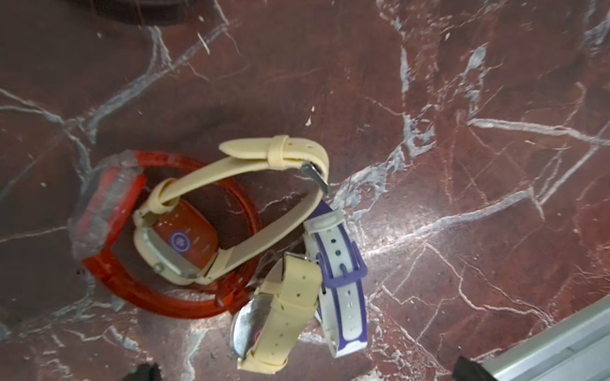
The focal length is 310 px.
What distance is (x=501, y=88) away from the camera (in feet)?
0.596

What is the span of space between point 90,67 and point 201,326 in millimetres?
125

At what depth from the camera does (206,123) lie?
0.497 ft

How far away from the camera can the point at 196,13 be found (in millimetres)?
147

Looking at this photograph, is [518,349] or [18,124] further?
[518,349]

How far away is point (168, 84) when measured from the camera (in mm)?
147

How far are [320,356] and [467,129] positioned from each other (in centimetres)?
14.7

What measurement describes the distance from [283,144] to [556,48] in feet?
0.605

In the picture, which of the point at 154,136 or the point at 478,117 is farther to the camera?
the point at 478,117

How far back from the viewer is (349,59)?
163 mm

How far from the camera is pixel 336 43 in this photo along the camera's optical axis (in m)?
0.160

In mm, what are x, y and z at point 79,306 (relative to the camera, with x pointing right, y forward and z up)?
(-106, 147, -52)

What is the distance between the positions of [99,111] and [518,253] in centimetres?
24.2

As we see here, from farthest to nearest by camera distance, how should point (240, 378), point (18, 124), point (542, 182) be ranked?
point (542, 182)
point (240, 378)
point (18, 124)

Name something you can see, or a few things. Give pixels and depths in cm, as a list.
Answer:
- cream watch (179, 240): 13.3 cm
- purple-and-white watch (338, 289): 13.0 cm
- round-cased watch (284, 303): 11.7 cm
- translucent red watch (111, 210): 11.4 cm

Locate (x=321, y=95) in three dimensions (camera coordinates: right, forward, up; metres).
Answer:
(0.009, 0.161, 0.045)

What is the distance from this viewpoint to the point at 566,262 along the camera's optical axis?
202mm

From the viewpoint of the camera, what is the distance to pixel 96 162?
14.3cm
